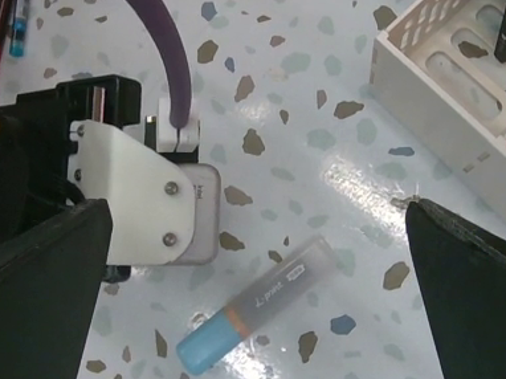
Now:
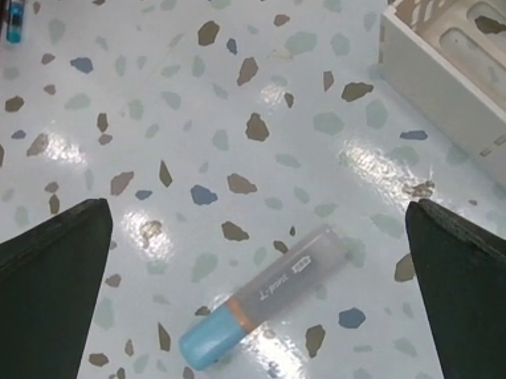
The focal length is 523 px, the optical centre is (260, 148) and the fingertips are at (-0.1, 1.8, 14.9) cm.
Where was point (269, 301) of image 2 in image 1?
[264, 308]
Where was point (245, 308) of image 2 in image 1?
[241, 314]
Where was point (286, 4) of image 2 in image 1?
[282, 26]
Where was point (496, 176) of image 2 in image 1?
[478, 191]
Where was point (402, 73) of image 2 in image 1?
[391, 93]
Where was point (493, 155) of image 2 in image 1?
[475, 171]
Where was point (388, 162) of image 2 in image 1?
[378, 176]
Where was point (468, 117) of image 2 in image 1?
[453, 134]
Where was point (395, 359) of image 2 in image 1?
[384, 364]
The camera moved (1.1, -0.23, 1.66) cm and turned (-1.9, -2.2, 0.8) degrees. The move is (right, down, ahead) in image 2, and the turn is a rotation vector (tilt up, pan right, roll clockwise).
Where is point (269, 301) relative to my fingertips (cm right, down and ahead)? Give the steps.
Same point in image 1: (264, 308)
Lens distortion: small
Without the rotation = (264, 308) rotated by (1.9, 2.2, -0.8) degrees = (286, 289)
Parallax in x = 286 - 269 = 17 px
Pixels from centre = 286 - 260 = 26 px
Depth = (focal length * move right - pixels from centre * move ahead) / parallax = (523 * 1.1 - 26 * 1.66) / 17 = (575.3 - 43.16) / 17 = 532.14 / 17 = 31.3 cm
Right of the camera = (x - centre x) * depth / focal length = (269 - 260) * 31.3 / 523 = 0.5 cm
Down from the camera = (y - centre y) * depth / focal length = (301 - 148) * 31.3 / 523 = 9.2 cm
From the fingertips = (right, down, depth) - fingertips = (0.5, 9.2, 31.3) - (-0.1, 1.8, 14.9) = (0.6, 7.4, 16.4) cm
Between the fingers? no
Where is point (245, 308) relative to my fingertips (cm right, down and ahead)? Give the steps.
Same point in image 1: (241, 314)
Lens distortion: small
Without the rotation = (241, 314) rotated by (1.9, 2.2, -0.8) degrees = (263, 295)
Parallax in x = 263 - 245 = 18 px
Pixels from centre = 263 - 260 = 3 px
Depth = (focal length * move right - pixels from centre * move ahead) / parallax = (523 * 1.1 - 3 * 1.66) / 18 = (575.3 - 4.98) / 18 = 570.32 / 18 = 31.7 cm
Right of the camera = (x - centre x) * depth / focal length = (245 - 260) * 31.7 / 523 = -0.9 cm
Down from the camera = (y - centre y) * depth / focal length = (308 - 148) * 31.7 / 523 = 9.7 cm
From the fingertips = (right, down, depth) - fingertips = (-0.9, 9.7, 31.7) - (-0.1, 1.8, 14.9) = (-0.8, 7.9, 16.8) cm
Between the fingers? no
